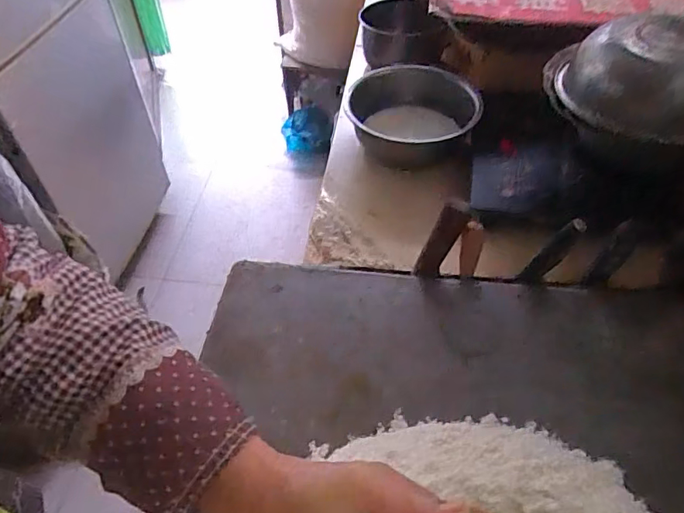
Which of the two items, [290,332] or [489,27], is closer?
[290,332]

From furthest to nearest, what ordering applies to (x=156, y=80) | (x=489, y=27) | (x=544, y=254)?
(x=156, y=80) > (x=489, y=27) > (x=544, y=254)

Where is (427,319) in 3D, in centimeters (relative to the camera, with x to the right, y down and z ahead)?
(10.1, 7.4, 61.9)

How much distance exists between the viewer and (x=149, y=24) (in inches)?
97.55

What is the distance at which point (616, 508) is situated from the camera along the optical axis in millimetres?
454

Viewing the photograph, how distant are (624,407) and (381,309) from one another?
27.4 cm

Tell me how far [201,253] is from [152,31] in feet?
4.115

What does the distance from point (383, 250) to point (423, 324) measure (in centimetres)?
12.7

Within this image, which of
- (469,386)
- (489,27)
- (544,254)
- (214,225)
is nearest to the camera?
(469,386)

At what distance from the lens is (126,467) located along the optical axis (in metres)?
0.309

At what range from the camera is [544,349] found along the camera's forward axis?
59.2 centimetres

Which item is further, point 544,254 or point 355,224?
point 355,224

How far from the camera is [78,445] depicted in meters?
0.318

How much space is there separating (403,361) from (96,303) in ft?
1.128

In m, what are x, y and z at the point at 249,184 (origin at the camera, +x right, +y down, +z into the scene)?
(-0.383, -0.295, 2.176)

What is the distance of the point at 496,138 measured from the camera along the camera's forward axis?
737 mm

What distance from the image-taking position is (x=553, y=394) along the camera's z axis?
0.551 m

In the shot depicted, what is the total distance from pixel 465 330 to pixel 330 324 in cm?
15.7

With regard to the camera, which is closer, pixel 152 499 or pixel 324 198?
pixel 152 499

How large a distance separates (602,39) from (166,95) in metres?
2.324

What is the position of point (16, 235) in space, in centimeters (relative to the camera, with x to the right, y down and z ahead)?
(-21.2, -1.4, 34.5)

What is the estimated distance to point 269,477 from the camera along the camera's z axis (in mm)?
307

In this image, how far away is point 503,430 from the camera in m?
0.520
